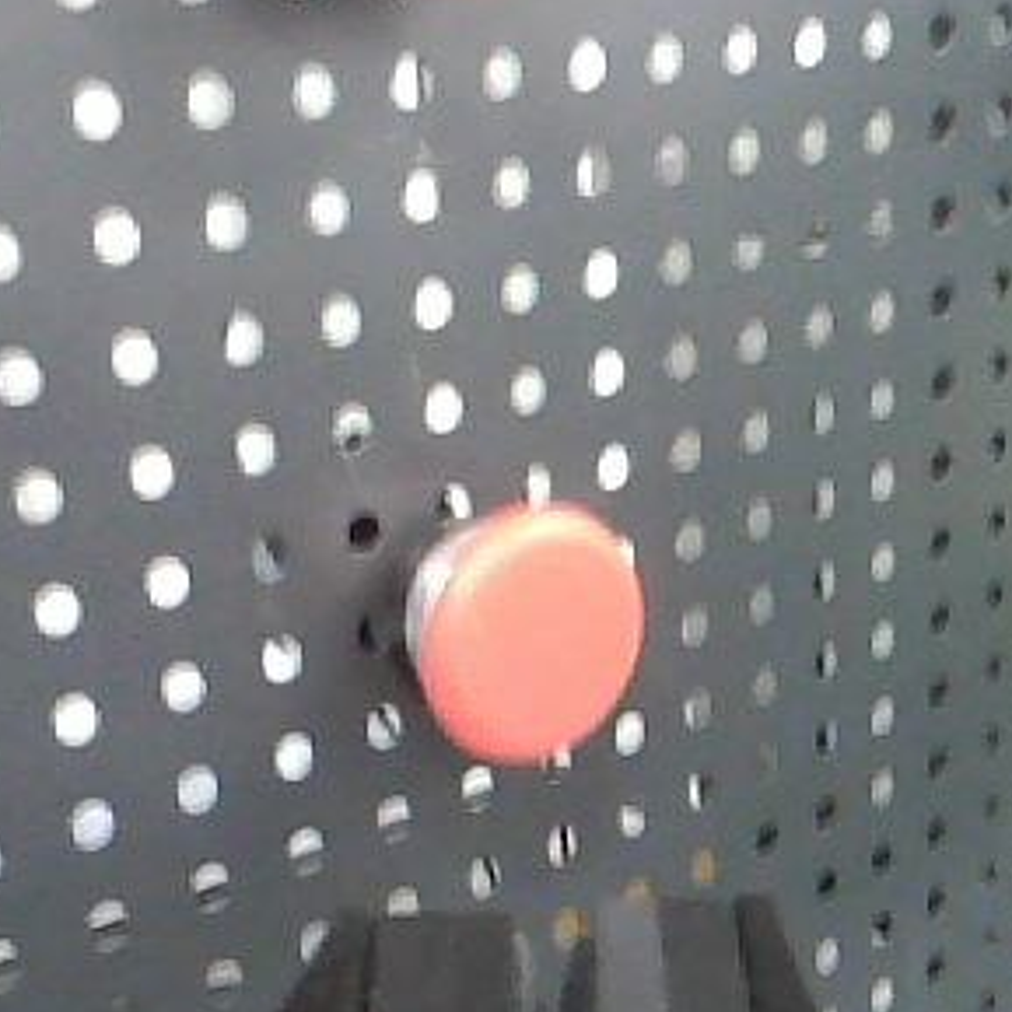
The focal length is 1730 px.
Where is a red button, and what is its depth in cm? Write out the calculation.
Position in the image: (530, 597)
Opposite edges: (481, 519), (577, 741)
Size in pixels = sqrt((577 - 481)^2 + (741 - 519)^2) = 242 px
Physical size ≈ 3.7 cm
Distance = focal length * physical size / size in pixels = 1730 * 3.7 / 242 = 26.5 cm
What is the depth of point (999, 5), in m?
0.314
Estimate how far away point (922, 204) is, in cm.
31.0
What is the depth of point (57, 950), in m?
0.242
